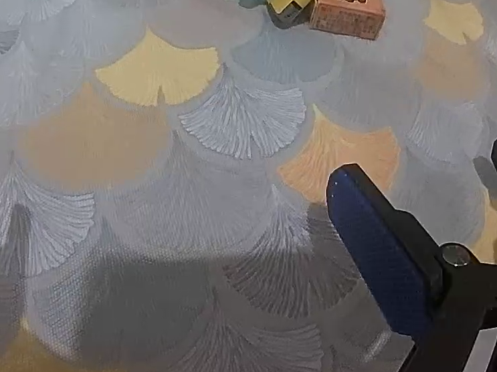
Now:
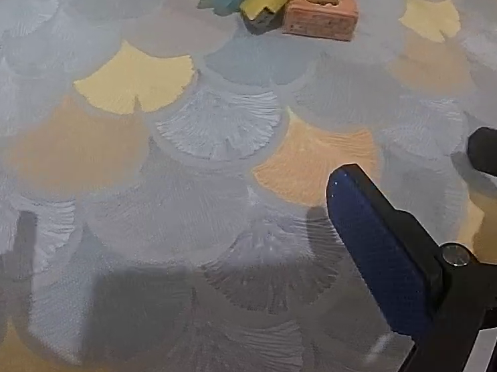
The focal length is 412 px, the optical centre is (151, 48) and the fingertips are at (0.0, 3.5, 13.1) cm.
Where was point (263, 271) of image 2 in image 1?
[285, 273]
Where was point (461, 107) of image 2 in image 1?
[482, 112]
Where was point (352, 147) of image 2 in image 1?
[375, 149]
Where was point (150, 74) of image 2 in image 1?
[174, 65]
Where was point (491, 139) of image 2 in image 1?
out of view
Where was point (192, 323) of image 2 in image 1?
[212, 325]
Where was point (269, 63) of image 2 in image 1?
[295, 59]
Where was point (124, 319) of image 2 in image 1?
[141, 319]
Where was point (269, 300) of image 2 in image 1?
[290, 303]
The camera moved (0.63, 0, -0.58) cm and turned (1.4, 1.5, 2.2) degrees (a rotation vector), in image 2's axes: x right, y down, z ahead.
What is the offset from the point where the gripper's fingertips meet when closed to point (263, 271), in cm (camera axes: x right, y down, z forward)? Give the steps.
Match in image 1: (285, 273)
Lens distortion: too large to triangulate
Estimated depth ≈ 12.4 cm
Right of the camera ≈ 3.9 cm
Down from the camera ≈ 7.7 cm
Offset = (right, down, depth) − fingertips = (3.9, 7.7, 12.4) − (0.0, 3.5, 13.1) = (3.9, 4.2, -0.7) cm
Between the fingers? no
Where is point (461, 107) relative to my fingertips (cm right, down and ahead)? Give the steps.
Match in image 1: (482, 112)
Lens distortion: too large to triangulate
Estimated depth ≈ 16.9 cm
Right of the camera ≈ 16.2 cm
Down from the camera ≈ 3.1 cm
Offset = (right, down, depth) − fingertips = (16.2, 3.1, 16.9) − (0.0, 3.5, 13.1) = (16.2, -0.4, 3.8) cm
Between the fingers? no
